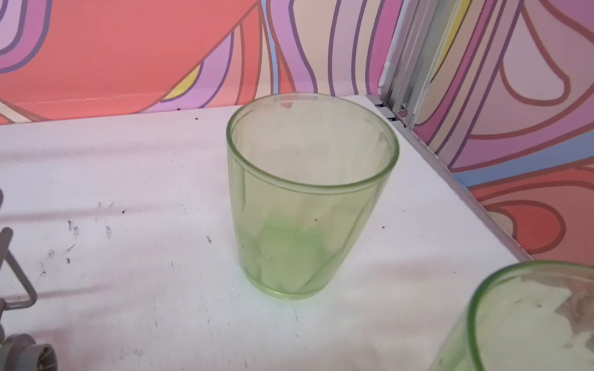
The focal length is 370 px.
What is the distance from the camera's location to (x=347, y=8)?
430mm

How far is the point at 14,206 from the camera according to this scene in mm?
243

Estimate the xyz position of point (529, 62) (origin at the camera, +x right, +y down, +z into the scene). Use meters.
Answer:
(0.180, -0.089, 0.360)

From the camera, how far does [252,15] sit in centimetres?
39.8

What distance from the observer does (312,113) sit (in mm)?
229

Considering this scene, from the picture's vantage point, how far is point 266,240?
7.40 inches

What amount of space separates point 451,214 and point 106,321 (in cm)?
25.9

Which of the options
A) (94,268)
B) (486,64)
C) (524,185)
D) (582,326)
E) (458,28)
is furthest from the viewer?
(458,28)

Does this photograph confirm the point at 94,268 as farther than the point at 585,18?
No

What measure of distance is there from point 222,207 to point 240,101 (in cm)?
19.7

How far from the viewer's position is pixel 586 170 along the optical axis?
0.322 metres

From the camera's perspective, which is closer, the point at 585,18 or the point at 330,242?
the point at 330,242

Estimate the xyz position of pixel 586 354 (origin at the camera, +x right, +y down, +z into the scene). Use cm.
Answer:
(10.5, 6.1, 15.9)

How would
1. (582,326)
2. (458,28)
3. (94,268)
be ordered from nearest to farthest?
(582,326)
(94,268)
(458,28)

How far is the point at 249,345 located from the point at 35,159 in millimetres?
250

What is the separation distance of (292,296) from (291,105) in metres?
0.107

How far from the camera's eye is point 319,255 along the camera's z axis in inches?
7.67

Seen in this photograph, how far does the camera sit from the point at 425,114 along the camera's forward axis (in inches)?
19.09

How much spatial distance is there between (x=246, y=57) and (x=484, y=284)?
0.348 meters

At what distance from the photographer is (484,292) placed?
13.3 cm

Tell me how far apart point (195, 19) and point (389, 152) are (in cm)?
27.5

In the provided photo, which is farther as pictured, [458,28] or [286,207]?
[458,28]

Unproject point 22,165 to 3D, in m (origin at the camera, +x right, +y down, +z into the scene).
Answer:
(-0.239, -0.019, 0.280)
